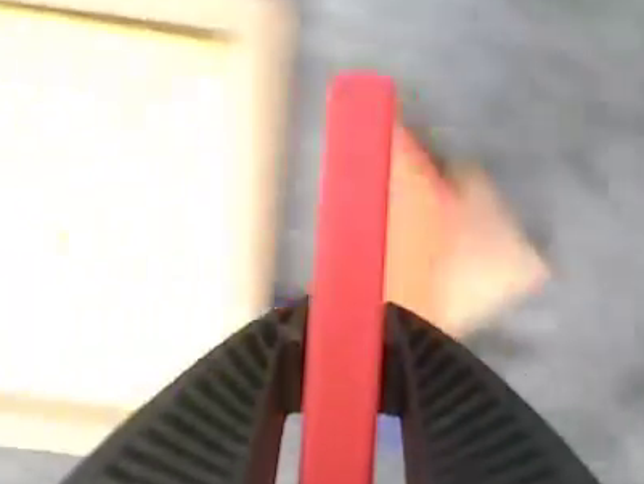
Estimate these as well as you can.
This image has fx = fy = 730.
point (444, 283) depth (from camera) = 18.3 centimeters.
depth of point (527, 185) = 17.7 centimeters.
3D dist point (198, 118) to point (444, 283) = 7.3 centimeters.
